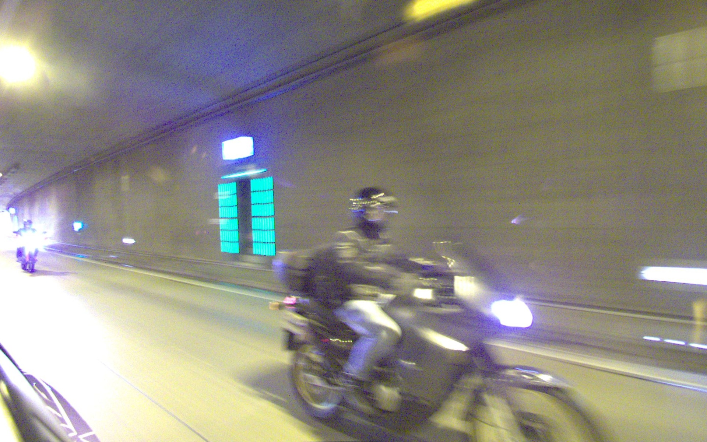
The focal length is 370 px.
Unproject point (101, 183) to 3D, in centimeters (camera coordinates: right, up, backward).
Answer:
(-1333, 190, -1987)

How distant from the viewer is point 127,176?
56.6 ft

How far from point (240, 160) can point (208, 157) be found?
75.1 inches

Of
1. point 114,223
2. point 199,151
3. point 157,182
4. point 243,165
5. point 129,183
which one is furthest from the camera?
point 114,223

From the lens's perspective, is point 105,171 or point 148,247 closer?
point 148,247

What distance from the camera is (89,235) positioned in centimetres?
2195

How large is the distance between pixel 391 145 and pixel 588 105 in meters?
3.36

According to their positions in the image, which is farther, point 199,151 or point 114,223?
point 114,223

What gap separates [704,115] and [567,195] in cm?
172

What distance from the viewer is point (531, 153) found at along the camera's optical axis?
5.76 m

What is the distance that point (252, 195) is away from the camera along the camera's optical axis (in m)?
11.6

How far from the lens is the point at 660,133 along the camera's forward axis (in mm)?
4760

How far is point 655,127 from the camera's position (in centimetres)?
478

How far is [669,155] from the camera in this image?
185 inches

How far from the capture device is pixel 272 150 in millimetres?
9926

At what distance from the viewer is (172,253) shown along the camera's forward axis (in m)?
14.2

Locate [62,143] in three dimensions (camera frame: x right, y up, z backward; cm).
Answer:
(-1361, 352, -1748)

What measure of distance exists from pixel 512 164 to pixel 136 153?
16087 millimetres

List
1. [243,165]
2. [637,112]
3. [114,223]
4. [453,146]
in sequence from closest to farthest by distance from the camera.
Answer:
[637,112] → [453,146] → [243,165] → [114,223]

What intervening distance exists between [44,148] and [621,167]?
23.5m

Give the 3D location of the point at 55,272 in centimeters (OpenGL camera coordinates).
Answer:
(-924, -161, -1158)

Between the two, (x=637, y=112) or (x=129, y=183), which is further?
(x=129, y=183)

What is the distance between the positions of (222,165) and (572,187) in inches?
379
